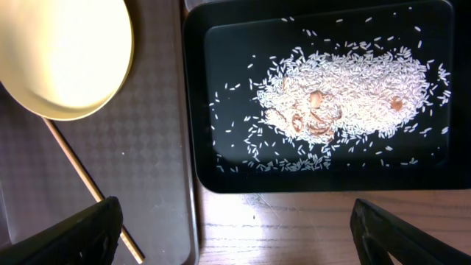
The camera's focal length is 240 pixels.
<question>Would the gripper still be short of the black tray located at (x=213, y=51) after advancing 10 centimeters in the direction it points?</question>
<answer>Yes</answer>
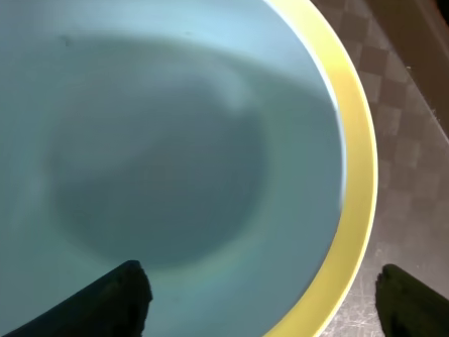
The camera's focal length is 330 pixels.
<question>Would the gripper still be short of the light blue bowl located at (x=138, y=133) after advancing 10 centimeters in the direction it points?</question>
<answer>No</answer>
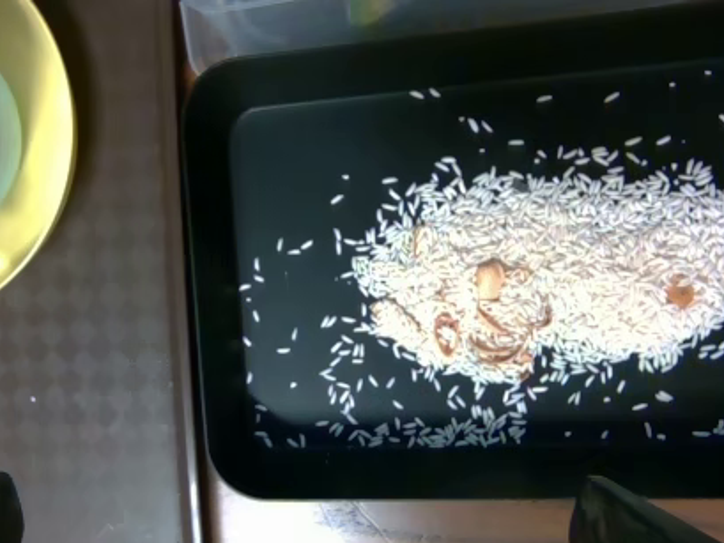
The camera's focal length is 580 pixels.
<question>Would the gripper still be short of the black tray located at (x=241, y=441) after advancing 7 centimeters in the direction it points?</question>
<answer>Yes</answer>
